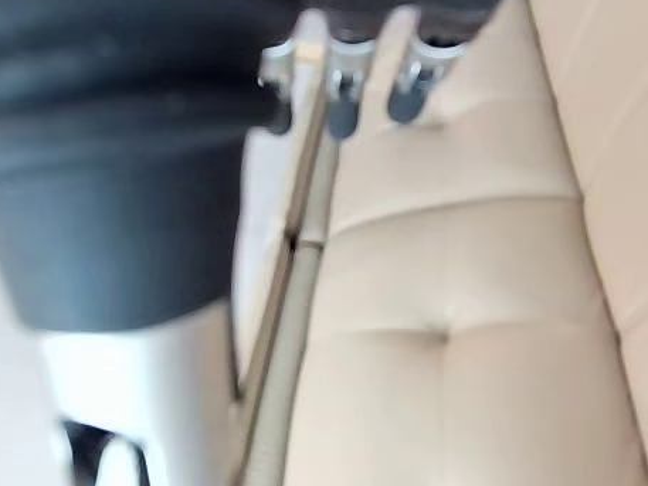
Input: What's the depth to the spot at pixel (224, 319) in inches? No need to be exact.
Output: Roughly 4 in
Input: What's the depth to the spot at pixel (389, 363) in inches? No need to be exact.
Output: Roughly 21 in
Input: What's the depth to the spot at pixel (138, 268) in inches? No need to be exact.
Output: Roughly 3 in
Input: What's the depth to the spot at pixel (197, 448) in inches? No need to be exact.
Output: Roughly 4 in
Input: What's the depth to the spot at pixel (267, 31) in inches? No need to be exact.
Output: Roughly 2 in
